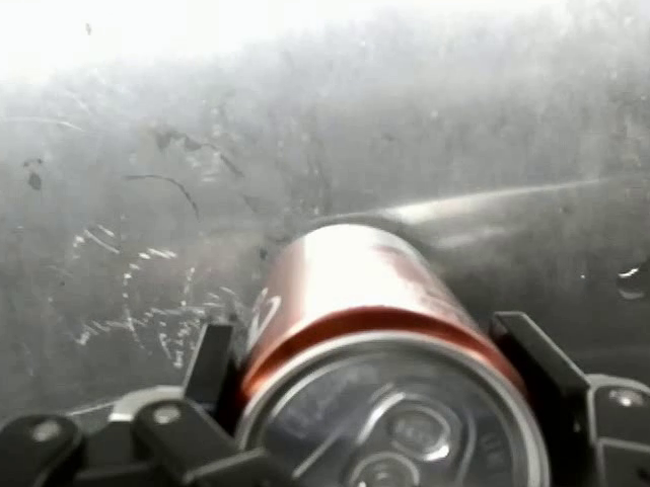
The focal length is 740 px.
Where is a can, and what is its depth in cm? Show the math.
Position in the image: (383, 404)
Edge pixels: (242, 373), (517, 373)
Size in the image = 517 - 242 = 275 px
True size ~ 4.8 cm
Depth = focal length * true size / size in the image = 740 * 4.8 / 275 = 12.9 cm
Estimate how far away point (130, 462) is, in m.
0.117
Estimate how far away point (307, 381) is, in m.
0.126
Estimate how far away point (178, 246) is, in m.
0.224
